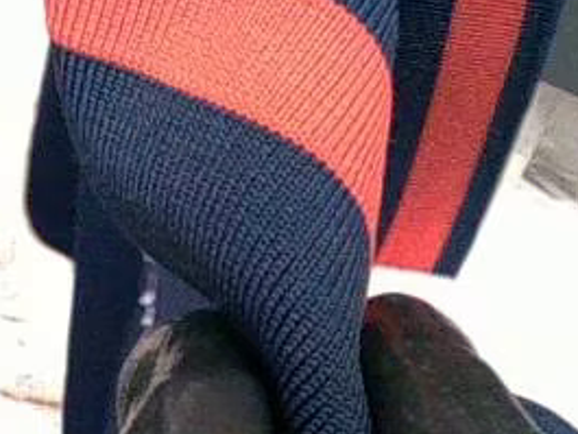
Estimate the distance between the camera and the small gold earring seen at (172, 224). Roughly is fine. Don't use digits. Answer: Not visible
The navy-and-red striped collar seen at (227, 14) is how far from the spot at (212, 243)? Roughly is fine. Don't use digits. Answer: Twenty-one millimetres
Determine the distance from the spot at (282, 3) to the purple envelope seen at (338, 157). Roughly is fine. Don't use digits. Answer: Not found
